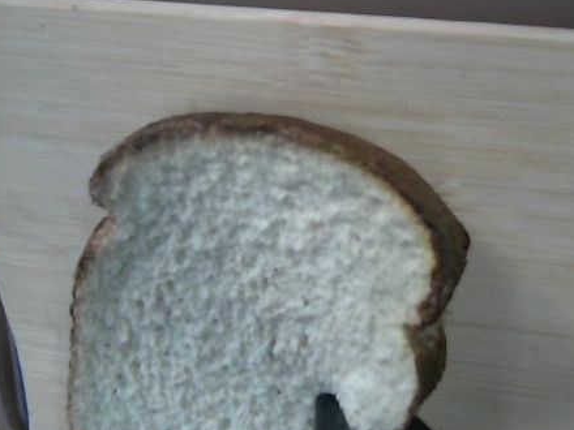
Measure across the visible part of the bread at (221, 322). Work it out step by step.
Real size ≈ 9.3 cm
Opposite edges: (71, 316), (443, 331)
Size in the image = √((443 - 71)² + (331 - 316)²) = 372 px
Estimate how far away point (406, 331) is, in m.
0.129
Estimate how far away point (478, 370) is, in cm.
16.1
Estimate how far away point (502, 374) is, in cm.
16.1
